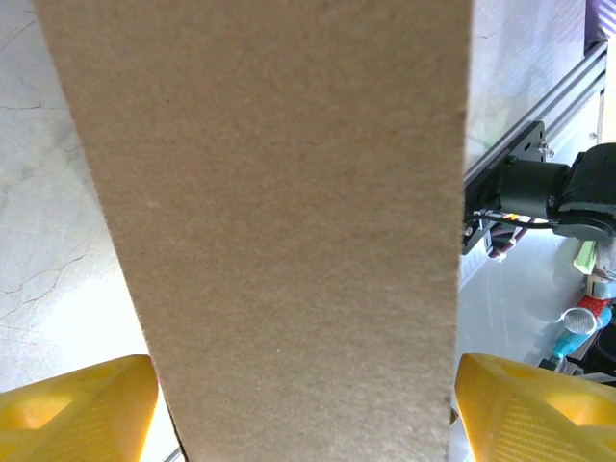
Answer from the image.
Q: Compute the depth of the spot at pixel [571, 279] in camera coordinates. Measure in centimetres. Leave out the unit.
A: 73.3
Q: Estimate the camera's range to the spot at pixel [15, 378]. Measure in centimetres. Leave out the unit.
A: 19.3
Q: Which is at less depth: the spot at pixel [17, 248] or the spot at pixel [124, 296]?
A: spot at pixel [17, 248]
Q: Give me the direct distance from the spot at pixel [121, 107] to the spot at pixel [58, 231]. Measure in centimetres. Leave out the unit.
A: 16.0
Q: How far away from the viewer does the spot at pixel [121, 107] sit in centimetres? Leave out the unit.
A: 6.0
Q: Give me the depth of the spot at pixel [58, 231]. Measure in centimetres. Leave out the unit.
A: 18.8
